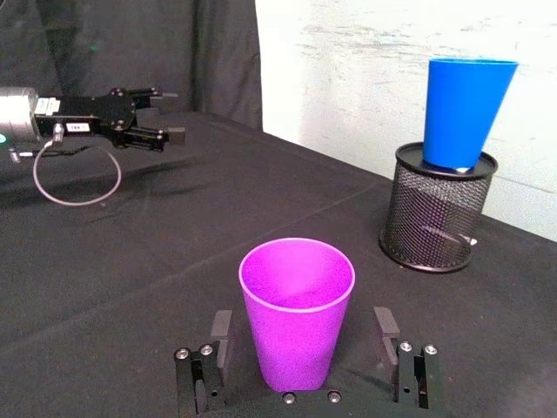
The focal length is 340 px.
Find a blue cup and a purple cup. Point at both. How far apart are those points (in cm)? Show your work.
Blue cup: at (466, 89), depth ≈ 24.9 cm
Purple cup: at (297, 280), depth ≈ 23.0 cm
Difference across the image ≈ 18.5 cm
Depth difference = 24.9 − 23.0 = 1.9 cm
Distance = √(difference across the image² + depth difference²) = √(18.5² + 1.9²) = 18.6 cm
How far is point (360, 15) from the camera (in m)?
0.778
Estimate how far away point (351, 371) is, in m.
0.222
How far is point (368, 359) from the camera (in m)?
0.230
